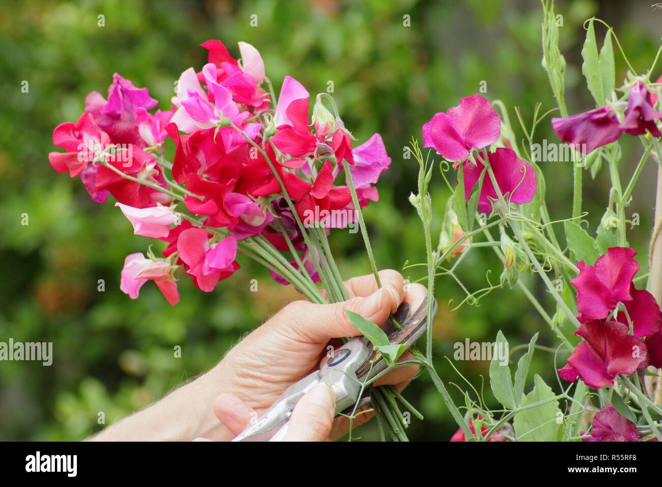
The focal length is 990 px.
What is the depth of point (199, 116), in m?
0.52
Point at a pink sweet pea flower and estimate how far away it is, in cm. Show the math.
Location: (604, 354)
Edge pixels: (558, 371), (641, 341)
Span in the image = sqrt((641 - 558)**2 + (371 - 341)**2) = 88 px
True span ~ 4.2 cm
Depth = focal length * true span / span in the image = 990 * 4.2 / 88 = 47.2 cm
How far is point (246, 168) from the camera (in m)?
0.53
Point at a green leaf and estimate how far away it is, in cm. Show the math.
Location: (592, 65)
Edge pixels: (588, 21), (598, 105)
Span in the image = sqrt((598 - 588)**2 + (105 - 21)**2) = 85 px
True span ~ 4.4 cm
Depth = focal length * true span / span in the image = 990 * 4.4 / 85 = 51.2 cm
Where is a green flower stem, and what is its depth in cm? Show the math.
Location: (287, 200)
Edge pixels: (230, 122), (328, 288)
Span in the image = sqrt((328 - 230)**2 + (288 - 122)**2) = 193 px
True span ~ 10.6 cm
Depth = focal length * true span / span in the image = 990 * 10.6 / 193 = 54.4 cm
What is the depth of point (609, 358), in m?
0.47
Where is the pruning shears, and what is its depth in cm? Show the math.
Location: (343, 374)
Edge pixels: (234, 439), (435, 308)
Span in the image = sqrt((435 - 234)**2 + (439 - 308)**2) = 240 px
True span ~ 13.0 cm
Depth = focal length * true span / span in the image = 990 * 13.0 / 240 = 53.6 cm
